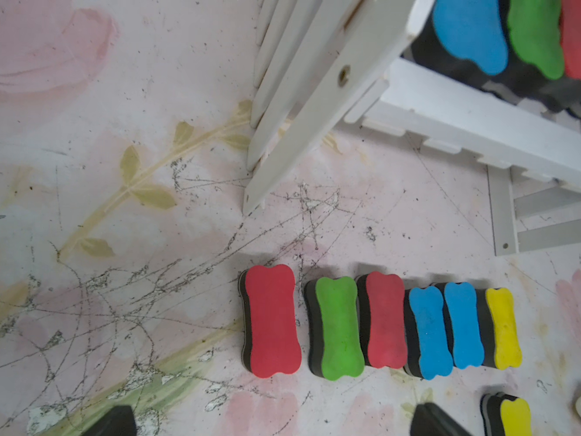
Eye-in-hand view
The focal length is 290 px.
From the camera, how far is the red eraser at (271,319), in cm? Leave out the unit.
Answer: 20.4
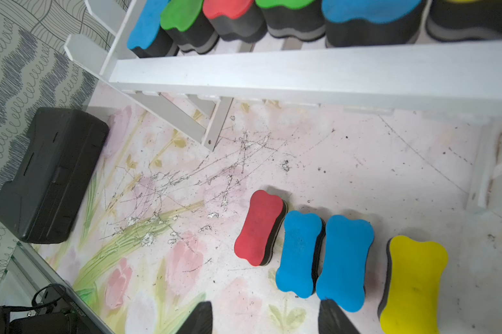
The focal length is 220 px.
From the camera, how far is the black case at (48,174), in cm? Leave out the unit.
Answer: 37.2
